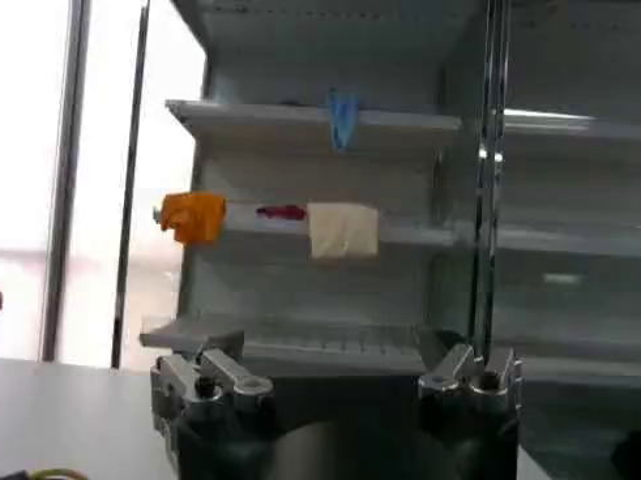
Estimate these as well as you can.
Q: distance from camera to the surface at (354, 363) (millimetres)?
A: Around 1207 mm.
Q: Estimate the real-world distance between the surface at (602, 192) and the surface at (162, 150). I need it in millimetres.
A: About 1734 mm.
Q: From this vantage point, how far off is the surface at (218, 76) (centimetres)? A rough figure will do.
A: Depth: 169 cm.
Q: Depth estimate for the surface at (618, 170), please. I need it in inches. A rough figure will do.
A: I'd say 60 in.
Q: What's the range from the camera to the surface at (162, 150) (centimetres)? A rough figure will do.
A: Close to 187 cm.
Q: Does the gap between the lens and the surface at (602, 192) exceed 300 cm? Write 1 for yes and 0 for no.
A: 0
